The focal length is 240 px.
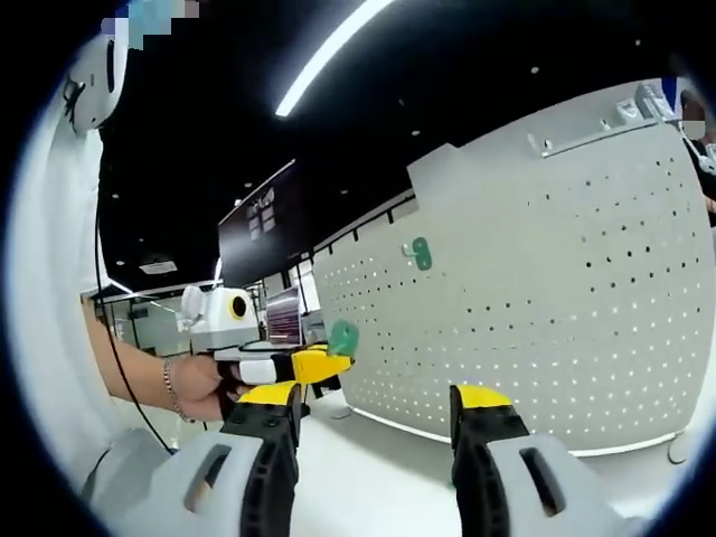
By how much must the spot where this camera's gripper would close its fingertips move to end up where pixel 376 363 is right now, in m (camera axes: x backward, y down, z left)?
(-0.297, 0.110, 0.002)

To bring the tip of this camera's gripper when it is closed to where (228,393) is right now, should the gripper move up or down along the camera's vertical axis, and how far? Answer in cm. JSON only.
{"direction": "down", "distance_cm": 7.0}

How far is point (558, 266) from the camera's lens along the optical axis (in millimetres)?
188

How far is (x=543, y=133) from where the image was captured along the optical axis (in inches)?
67.90

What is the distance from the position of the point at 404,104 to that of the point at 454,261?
2575 mm

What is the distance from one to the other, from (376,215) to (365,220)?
283 millimetres

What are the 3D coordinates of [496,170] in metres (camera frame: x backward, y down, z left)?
(-2.263, -1.204, -1.431)

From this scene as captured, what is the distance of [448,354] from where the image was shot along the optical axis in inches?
12.06

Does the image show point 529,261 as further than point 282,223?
No

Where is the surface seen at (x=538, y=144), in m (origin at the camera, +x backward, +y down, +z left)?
(-1.497, -1.178, -1.507)

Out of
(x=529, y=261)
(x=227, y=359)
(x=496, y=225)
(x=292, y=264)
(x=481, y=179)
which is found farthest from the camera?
(x=481, y=179)

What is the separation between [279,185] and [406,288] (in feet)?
2.115

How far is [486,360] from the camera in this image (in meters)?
0.262

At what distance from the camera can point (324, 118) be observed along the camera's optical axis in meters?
2.119

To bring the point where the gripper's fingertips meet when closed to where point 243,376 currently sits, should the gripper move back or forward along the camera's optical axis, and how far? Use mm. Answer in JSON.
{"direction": "forward", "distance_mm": 44}

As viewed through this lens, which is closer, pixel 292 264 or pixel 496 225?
pixel 496 225

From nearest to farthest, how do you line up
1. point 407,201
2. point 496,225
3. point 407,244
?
1. point 496,225
2. point 407,244
3. point 407,201

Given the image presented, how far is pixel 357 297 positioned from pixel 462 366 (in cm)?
22.9

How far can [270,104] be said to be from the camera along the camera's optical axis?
1.646 metres

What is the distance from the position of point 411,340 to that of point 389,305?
6.6cm

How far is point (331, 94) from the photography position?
182.4 centimetres

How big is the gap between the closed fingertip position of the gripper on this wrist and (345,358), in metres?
0.071

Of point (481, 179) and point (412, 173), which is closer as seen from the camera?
point (481, 179)

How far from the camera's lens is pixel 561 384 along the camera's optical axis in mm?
186

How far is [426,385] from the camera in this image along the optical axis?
1.115 feet

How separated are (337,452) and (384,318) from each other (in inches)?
10.91

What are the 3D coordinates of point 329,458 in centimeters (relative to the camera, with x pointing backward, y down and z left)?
(-33.2, 33.3, 7.7)
